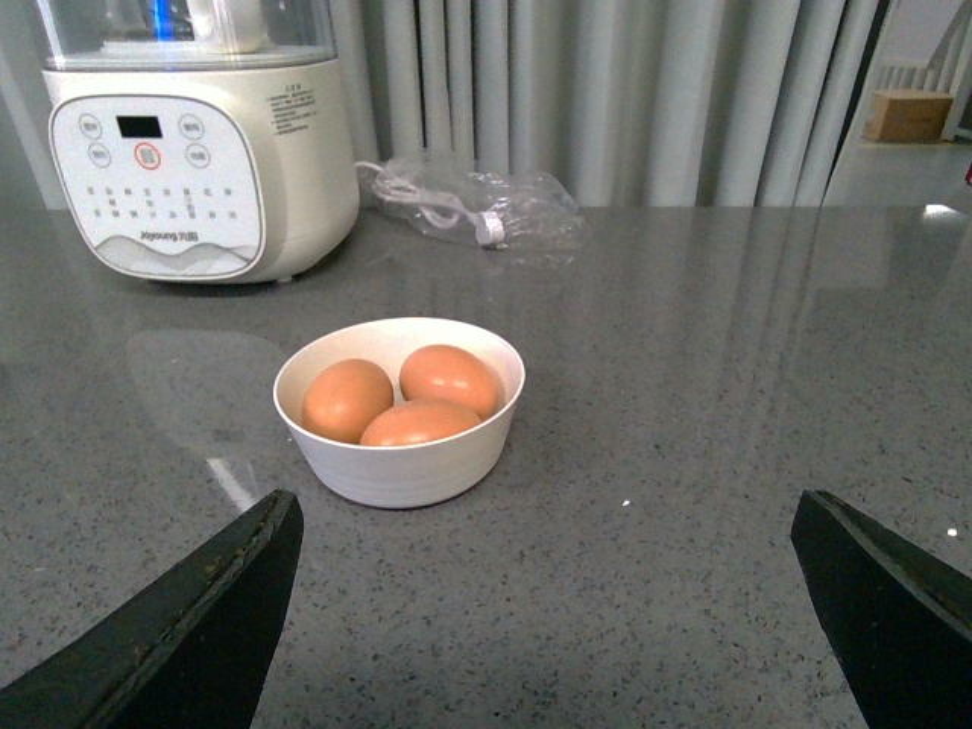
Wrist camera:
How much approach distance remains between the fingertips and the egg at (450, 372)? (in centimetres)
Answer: 18.1 cm
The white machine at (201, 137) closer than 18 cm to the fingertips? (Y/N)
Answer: N
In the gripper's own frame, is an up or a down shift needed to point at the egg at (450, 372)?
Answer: Down
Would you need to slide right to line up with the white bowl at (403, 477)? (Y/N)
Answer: N
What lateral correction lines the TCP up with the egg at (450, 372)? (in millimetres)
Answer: Left 27 mm
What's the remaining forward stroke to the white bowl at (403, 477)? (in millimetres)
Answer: 117 mm
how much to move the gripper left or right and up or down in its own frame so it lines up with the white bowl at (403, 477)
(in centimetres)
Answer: Left 4.3 cm, down 9.2 cm
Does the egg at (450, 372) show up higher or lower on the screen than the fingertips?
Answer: Higher
